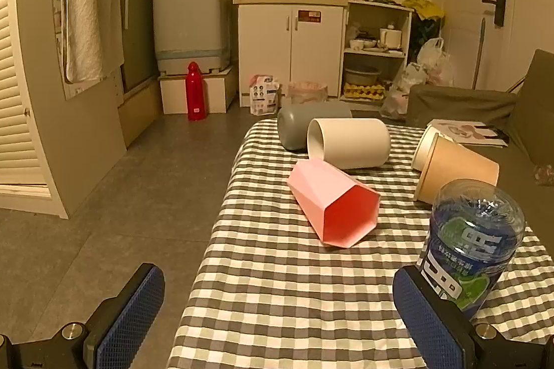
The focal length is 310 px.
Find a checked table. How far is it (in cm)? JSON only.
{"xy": [289, 340], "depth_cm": 20.0}
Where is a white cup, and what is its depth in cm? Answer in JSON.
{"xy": [351, 142], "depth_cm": 37.0}
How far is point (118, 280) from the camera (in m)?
0.827
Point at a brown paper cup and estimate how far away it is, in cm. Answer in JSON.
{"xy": [456, 166], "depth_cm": 28.9}
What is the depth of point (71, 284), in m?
0.778
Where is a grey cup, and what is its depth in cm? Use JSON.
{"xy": [296, 124], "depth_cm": 42.2}
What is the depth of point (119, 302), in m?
0.080
